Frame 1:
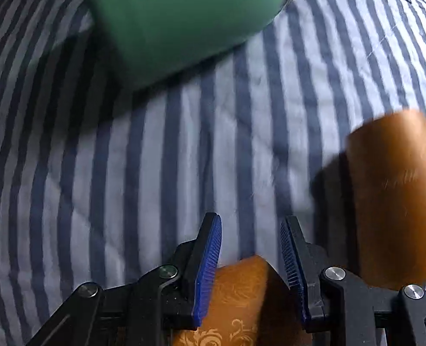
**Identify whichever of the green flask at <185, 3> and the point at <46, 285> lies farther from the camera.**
The point at <46, 285> sits farther back.

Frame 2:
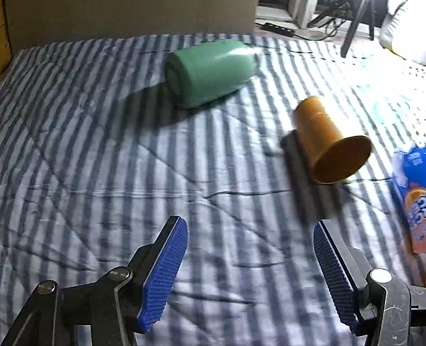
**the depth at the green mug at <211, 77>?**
309 millimeters or so.

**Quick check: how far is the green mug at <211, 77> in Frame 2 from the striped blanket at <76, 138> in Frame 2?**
The distance is about 187 millimeters.

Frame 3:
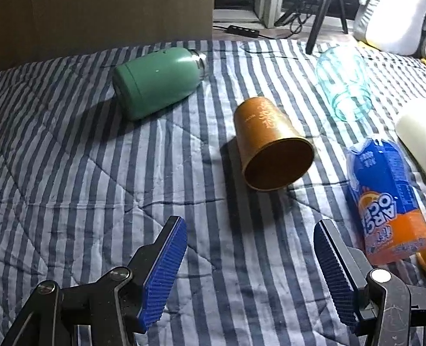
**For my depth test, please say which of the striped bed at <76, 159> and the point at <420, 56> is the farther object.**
Farther: the point at <420, 56>

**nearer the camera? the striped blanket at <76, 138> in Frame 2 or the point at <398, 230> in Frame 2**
It's the point at <398, 230> in Frame 2.

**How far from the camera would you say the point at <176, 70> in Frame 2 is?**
It's roughly 304 millimeters from the lens.

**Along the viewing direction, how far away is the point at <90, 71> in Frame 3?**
Somewhere near 423 millimeters.

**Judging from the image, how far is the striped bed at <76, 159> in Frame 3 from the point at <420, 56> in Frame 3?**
Close to 764 millimeters.

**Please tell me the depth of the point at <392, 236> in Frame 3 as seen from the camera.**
I'd say 181 millimeters.

